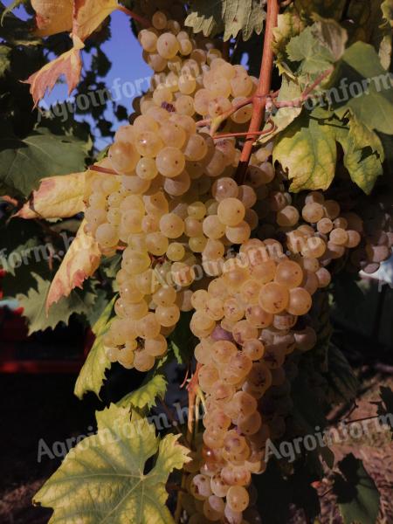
Operator: is the green grape leaf @ (115, 474) over 200 mm wide
Write 1 for yes and 0 for no.
Robot: 0
Operator: Given the grape bunch @ (172, 192) and the green grape leaf @ (115, 474), return the one closer to the camera.
Robot: the grape bunch
Operator: Looking at the picture, what's the actual width of the grape bunch @ (172, 192)? A rough figure will do.
Robot: 86 mm
Operator: Tell me how far it is between the green grape leaf @ (115, 474) and the reddish leaf @ (75, 266). A rough figure will do.
Robot: 126 mm
Operator: Quick one: depth of the reddish leaf @ (75, 266)? A rough figure will do.
Robot: 434 mm
Operator: wondering how long the grape bunch @ (172, 192) is
A rough figure will do.
Robot: 176 mm
